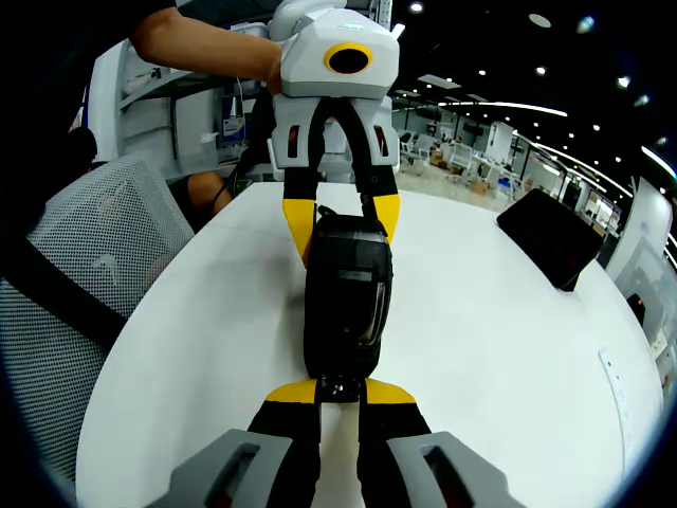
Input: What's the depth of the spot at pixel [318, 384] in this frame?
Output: 10.0 centimeters
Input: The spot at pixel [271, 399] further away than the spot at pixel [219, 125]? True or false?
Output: false
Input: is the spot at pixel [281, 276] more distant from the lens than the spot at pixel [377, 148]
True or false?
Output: true
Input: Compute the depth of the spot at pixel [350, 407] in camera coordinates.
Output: 12.3 centimeters
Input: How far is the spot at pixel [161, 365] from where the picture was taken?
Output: 12.0 centimeters
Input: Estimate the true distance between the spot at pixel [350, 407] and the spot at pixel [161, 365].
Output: 14.7 centimeters
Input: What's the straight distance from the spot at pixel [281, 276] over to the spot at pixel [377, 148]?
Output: 15.0 centimeters
